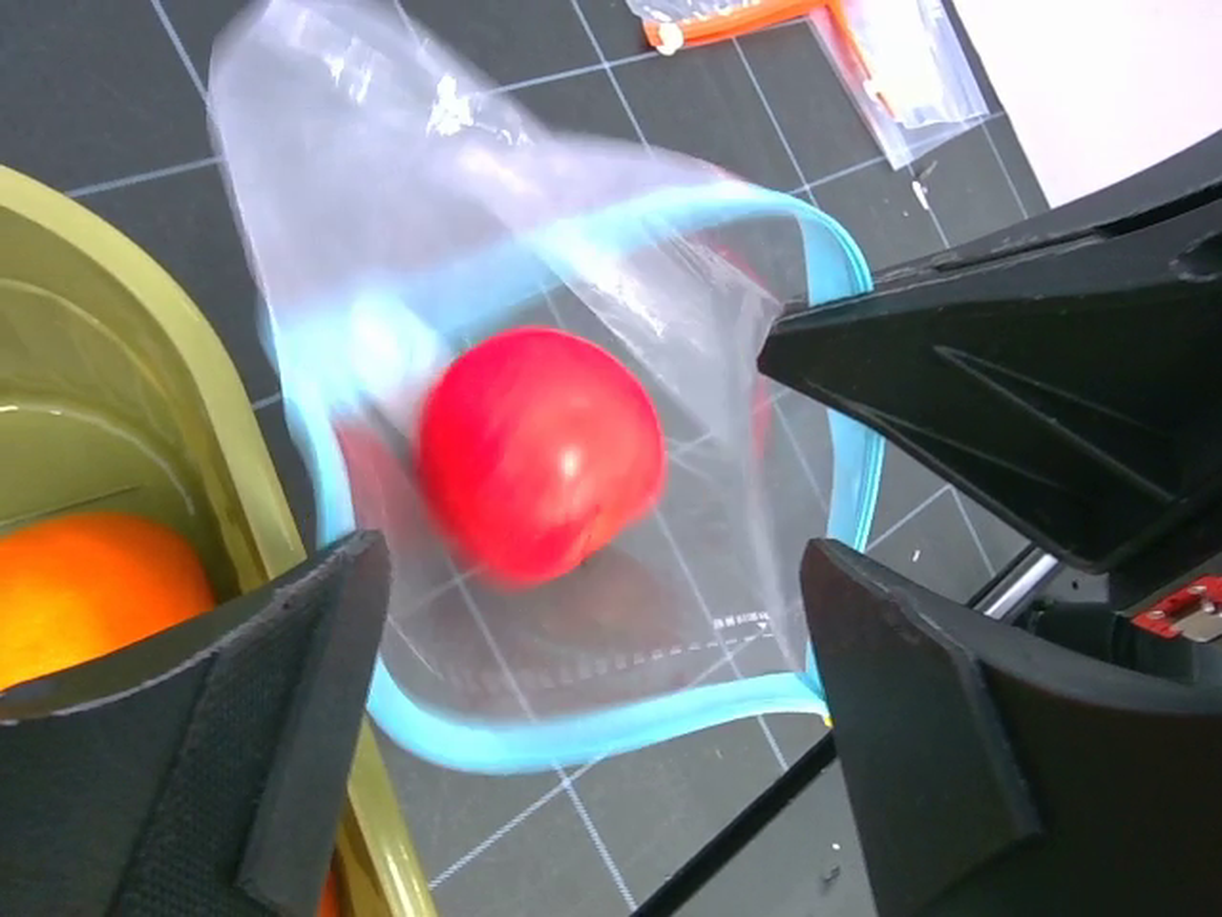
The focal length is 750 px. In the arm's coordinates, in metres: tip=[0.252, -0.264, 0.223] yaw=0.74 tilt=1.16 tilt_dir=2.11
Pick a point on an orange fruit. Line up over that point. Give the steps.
Orange fruit: at (90, 581)
Spot straight below the gripper: (404, 606)
Offset right in the picture ≈ -0.103 m
Offset up in the picture ≈ 0.000 m
Picture right, in the arm's axes = (cos(yaw), sin(yaw)) = (cos(0.74), sin(0.74)) = (0.738, 0.674)
Picture up, in the arm's axes = (-sin(yaw), cos(yaw)) = (-0.674, 0.738)
Move = offset right × picture right + offset up × picture up = -0.103 × (0.738, 0.674) + 0.000 × (-0.674, 0.738) = (-0.076, -0.069) m
Target = tip + move = (0.252, -0.264) + (-0.076, -0.069) = (0.176, -0.333) m
Distance to move = √((-0.076)² + (-0.069)²) = 0.103 m
Already lined up (within 0.02 m)? 0.103 ≥ 0.02, so no
